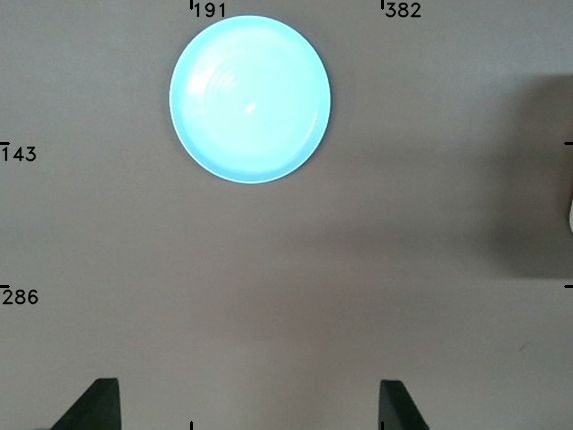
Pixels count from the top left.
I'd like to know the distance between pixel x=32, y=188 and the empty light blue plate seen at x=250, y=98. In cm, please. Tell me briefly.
About 29.8 cm.
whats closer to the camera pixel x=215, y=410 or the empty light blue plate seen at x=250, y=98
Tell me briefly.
The empty light blue plate seen at x=250, y=98 is nearer.
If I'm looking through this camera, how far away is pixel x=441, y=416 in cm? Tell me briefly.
I'd estimate 63.7 cm.
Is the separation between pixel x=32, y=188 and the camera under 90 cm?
Yes.
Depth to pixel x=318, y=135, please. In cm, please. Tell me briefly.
52.8 cm, roughly.
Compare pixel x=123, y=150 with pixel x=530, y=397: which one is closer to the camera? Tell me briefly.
Pixel x=123, y=150.
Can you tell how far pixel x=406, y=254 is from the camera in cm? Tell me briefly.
It's roughly 57.8 cm from the lens.
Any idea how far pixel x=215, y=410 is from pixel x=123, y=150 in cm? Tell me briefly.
Around 38.7 cm.
